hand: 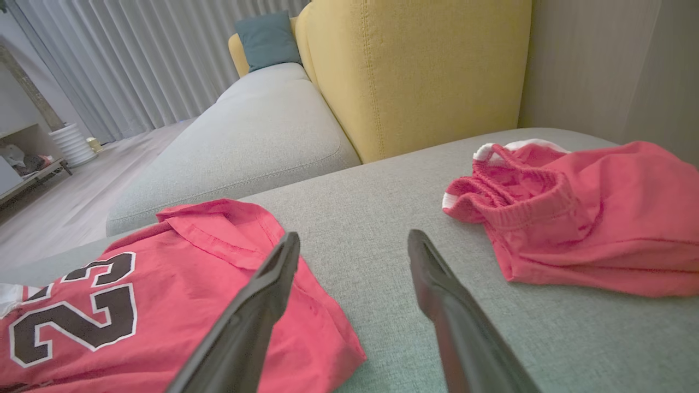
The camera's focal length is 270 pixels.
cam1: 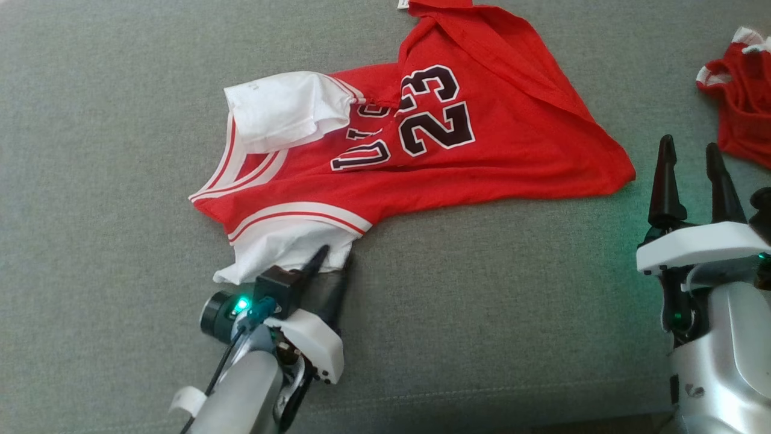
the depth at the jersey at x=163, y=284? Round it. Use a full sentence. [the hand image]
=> Looking through the camera, the jersey at x=163, y=284 is about 0.21 meters away.
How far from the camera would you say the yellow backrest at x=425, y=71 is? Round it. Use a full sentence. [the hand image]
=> The depth at the yellow backrest at x=425, y=71 is 0.42 meters.
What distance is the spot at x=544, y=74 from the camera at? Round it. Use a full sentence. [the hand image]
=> The z-distance from the camera to the spot at x=544, y=74 is 0.44 meters.
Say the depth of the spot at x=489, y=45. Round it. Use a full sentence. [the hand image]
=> The spot at x=489, y=45 is at a depth of 0.41 meters.
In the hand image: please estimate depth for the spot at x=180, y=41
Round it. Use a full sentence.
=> The depth at the spot at x=180, y=41 is 2.85 meters.
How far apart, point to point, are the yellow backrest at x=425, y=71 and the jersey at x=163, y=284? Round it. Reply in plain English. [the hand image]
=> Straight-line distance, the yellow backrest at x=425, y=71 to the jersey at x=163, y=284: 0.44 meters.
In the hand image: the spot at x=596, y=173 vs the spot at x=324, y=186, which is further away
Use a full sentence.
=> Between the spot at x=324, y=186 and the spot at x=596, y=173, the one that lies farther from the camera is the spot at x=324, y=186.
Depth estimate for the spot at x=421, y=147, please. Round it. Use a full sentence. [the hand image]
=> The depth of the spot at x=421, y=147 is 0.49 meters.
